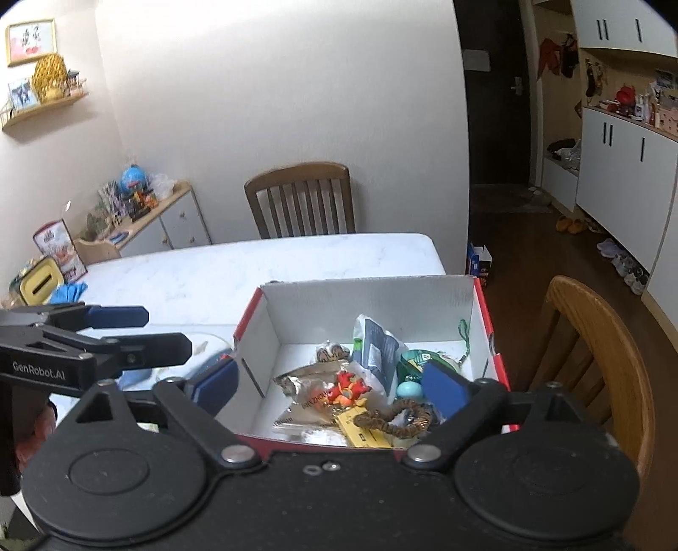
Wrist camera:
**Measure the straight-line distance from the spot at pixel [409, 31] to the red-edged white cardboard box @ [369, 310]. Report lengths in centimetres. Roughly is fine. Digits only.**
118

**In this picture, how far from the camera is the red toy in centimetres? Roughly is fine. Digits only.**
32

